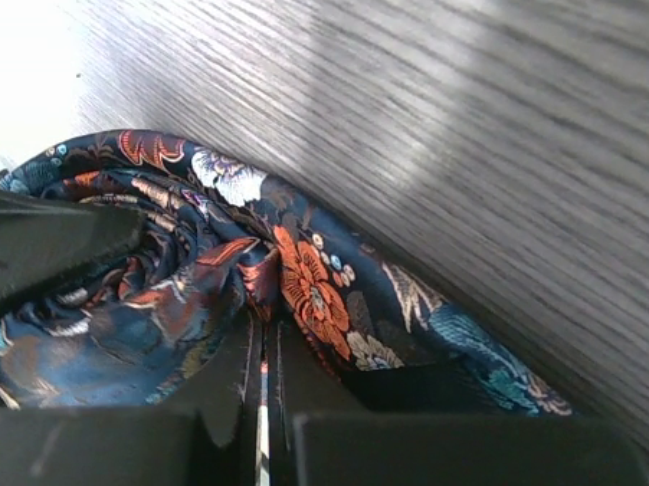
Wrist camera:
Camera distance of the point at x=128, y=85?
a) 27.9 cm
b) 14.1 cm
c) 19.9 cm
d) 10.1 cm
b
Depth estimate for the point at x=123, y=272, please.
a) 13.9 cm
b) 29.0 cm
a
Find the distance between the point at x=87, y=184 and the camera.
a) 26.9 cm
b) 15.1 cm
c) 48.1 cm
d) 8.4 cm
b
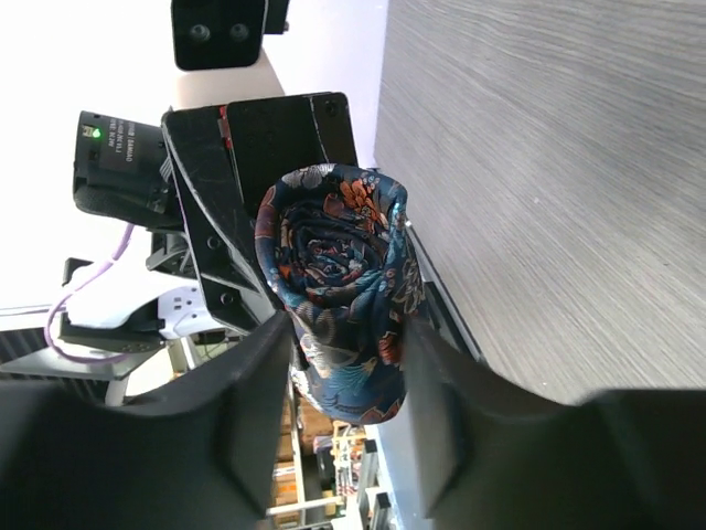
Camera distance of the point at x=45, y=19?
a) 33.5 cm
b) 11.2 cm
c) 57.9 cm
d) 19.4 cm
c
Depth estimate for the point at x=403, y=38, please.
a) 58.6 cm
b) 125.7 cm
a
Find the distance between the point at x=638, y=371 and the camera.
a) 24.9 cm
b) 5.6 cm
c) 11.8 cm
a
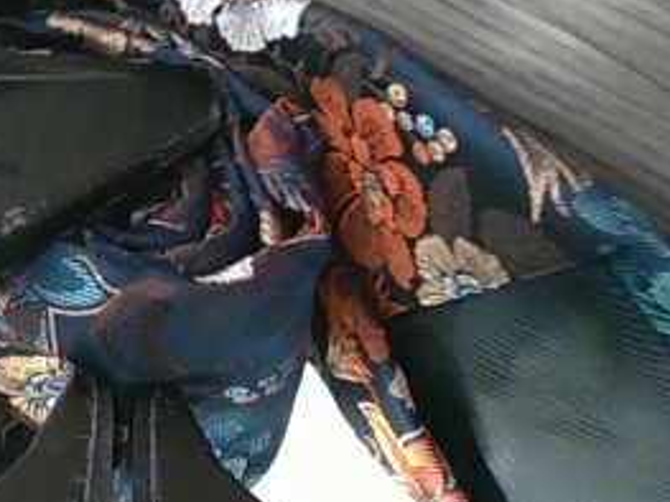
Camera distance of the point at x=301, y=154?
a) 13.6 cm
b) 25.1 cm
a
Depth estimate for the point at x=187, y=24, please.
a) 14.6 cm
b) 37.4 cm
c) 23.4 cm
a
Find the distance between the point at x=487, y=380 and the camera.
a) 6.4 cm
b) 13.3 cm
b
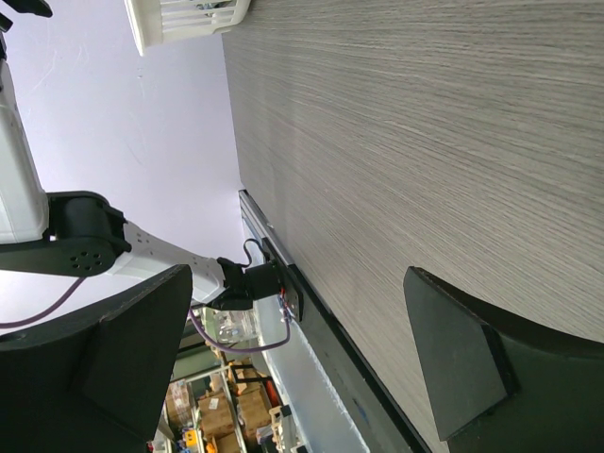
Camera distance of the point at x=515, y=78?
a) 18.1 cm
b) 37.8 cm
a
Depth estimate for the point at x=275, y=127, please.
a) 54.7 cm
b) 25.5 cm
a
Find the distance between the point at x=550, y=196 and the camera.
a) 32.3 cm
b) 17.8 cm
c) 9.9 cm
b
